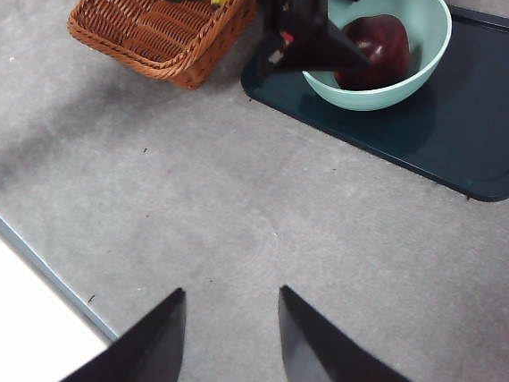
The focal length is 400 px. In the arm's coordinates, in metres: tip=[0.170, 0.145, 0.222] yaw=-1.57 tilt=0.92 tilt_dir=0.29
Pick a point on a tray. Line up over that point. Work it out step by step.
Tray: pixel (446, 133)
Where the gripper would land: (326, 371)
Gap right in the picture ≈ 0.115 m
Gap up in the picture ≈ 0.175 m
Picture right, in the arm's axes = (cos(yaw), sin(yaw)) = (cos(-1.57), sin(-1.57)) = (0.001, -1.000)
Picture up, in the arm's axes = (-sin(yaw), cos(yaw)) = (1.000, 0.001)
Move = gap right × picture right + gap up × picture up = 0.115 × (0.001, -1.000) + 0.175 × (1.000, 0.001) = (0.175, -0.115) m
New position = tip + move = (0.170, 0.145) + (0.175, -0.115) = (0.345, 0.030) m
Length of the move = √(0.175² + (-0.115)²) = 0.209 m
Lined up already (within 0.02 m)? 0.209 ≥ 0.02, so no
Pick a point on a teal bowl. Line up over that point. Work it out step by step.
Teal bowl: pixel (422, 12)
Where the gripper would land: (326, 371)
Gap right in the picture ≈ 0.113 m
Gap up in the picture ≈ 0.266 m
Picture right, in the arm's axes = (cos(yaw), sin(yaw)) = (cos(-1.57), sin(-1.57)) = (0.001, -1.000)
Picture up, in the arm's axes = (-sin(yaw), cos(yaw)) = (1.000, 0.001)
Move = gap right × picture right + gap up × picture up = 0.113 × (0.001, -1.000) + 0.266 × (1.000, 0.001) = (0.266, -0.113) m
New position = tip + move = (0.170, 0.145) + (0.266, -0.113) = (0.436, 0.032) m
Length of the move = √(0.266² + (-0.113)²) = 0.289 m
Lined up already (within 0.02 m)? 0.289 ≥ 0.02, so no
